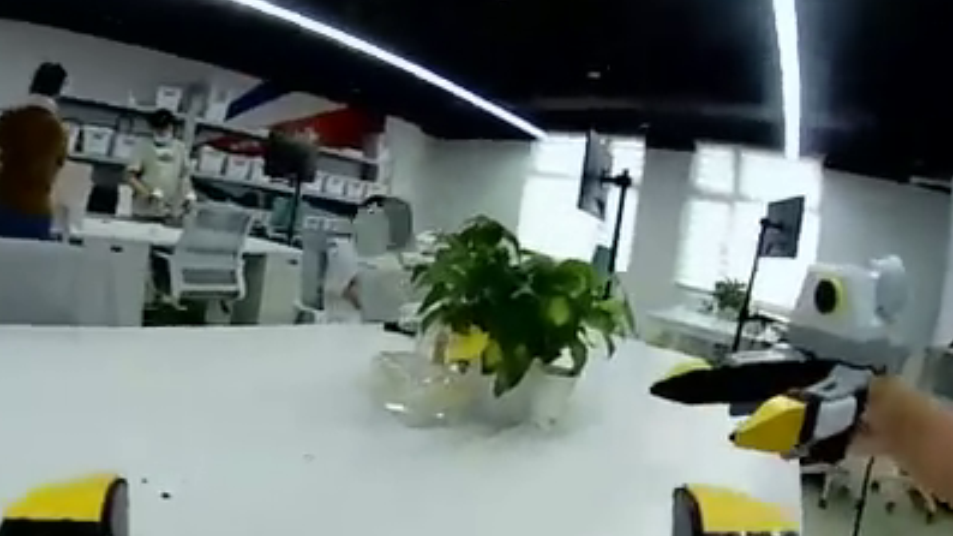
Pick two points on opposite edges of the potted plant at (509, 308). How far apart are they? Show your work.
Real span ~ 31.0 cm
Endpoints: (434, 258), (587, 361)
Span in pixels = sqrt((587 - 434)**2 + (361 - 258)**2) = 184 px
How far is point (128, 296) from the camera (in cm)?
246.3
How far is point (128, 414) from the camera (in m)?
0.576
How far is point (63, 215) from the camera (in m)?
2.093
